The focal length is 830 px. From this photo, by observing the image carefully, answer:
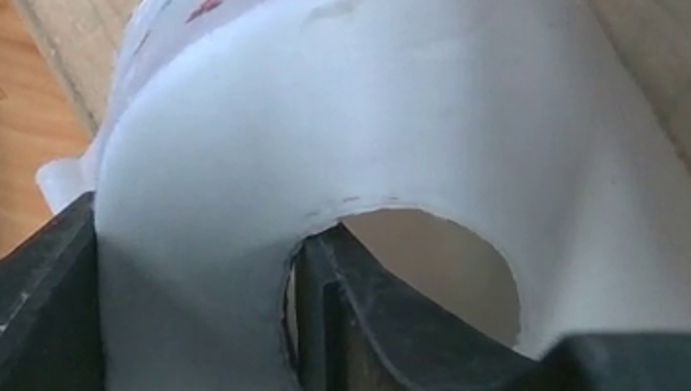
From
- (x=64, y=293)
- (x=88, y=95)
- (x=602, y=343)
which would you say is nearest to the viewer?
(x=602, y=343)

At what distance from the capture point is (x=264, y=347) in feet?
0.428

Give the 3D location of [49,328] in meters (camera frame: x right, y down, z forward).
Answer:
(-0.035, 0.016, 0.095)

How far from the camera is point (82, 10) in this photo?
0.831ft

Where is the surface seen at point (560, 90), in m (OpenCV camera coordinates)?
(0.029, -0.015, 0.119)

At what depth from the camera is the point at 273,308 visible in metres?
0.128

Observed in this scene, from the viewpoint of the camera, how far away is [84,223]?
0.403ft

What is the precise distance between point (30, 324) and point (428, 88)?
6.0cm

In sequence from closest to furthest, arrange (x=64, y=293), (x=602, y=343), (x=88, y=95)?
(x=602, y=343) < (x=64, y=293) < (x=88, y=95)

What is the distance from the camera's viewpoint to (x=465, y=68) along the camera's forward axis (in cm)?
11.5

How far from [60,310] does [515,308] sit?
0.072 m

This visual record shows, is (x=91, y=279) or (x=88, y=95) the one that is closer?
(x=91, y=279)

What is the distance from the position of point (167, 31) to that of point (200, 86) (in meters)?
0.019

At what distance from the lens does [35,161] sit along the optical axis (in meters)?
0.446

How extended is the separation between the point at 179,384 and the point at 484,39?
71 millimetres

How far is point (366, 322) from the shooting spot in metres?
0.090

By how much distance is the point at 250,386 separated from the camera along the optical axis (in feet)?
0.438

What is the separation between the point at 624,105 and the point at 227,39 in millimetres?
56

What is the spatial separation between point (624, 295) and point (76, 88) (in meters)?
0.178

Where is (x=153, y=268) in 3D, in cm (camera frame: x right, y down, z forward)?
(-2.9, 1.1, 12.3)

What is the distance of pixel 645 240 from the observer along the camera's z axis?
130 mm

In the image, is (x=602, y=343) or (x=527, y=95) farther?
(x=527, y=95)

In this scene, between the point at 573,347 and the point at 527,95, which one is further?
the point at 527,95
